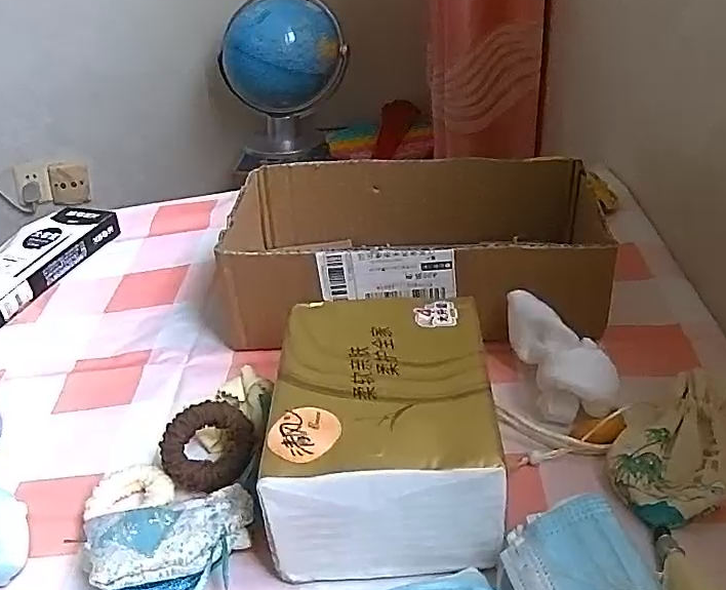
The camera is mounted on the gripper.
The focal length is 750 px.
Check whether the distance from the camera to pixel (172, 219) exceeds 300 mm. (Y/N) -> Y
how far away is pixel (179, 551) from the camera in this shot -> Roughly 295 mm
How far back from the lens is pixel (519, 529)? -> Roughly 289 mm
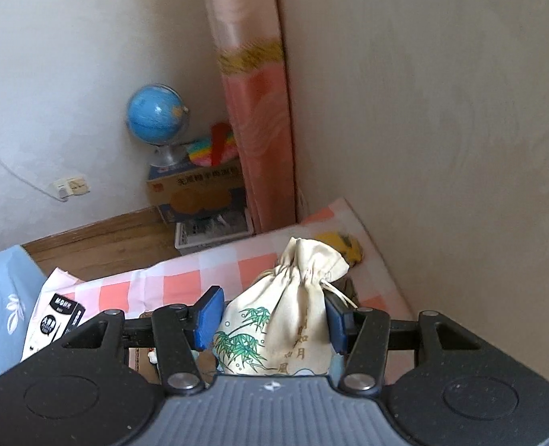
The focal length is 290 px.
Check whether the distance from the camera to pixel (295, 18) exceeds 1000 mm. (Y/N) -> N
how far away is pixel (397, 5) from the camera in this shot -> Roughly 203 mm
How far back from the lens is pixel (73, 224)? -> Roughly 1233 mm
